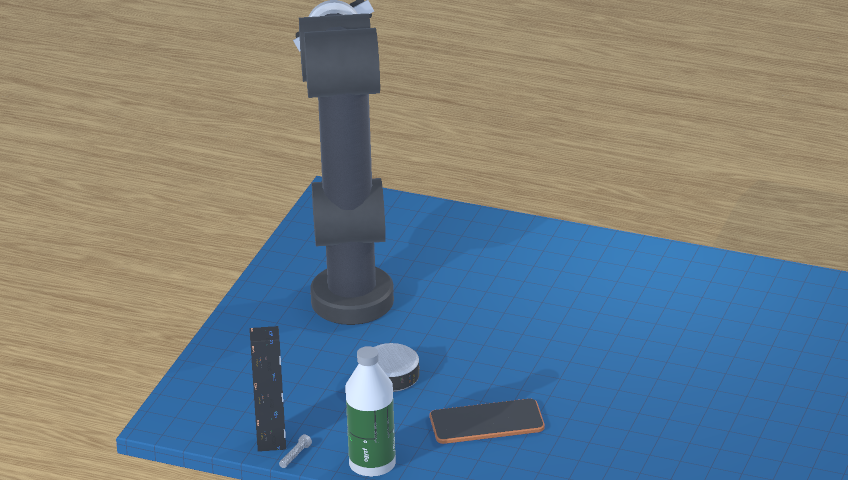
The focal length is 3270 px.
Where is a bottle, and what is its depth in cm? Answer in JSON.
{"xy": [370, 416], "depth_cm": 462.6}
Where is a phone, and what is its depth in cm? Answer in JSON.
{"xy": [486, 421], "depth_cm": 477.4}
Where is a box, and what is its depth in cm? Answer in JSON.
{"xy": [268, 388], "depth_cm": 468.1}
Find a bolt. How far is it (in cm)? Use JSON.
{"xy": [296, 450], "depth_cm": 471.9}
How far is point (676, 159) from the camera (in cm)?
696.7
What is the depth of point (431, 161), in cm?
698.6
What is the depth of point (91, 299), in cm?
657.6
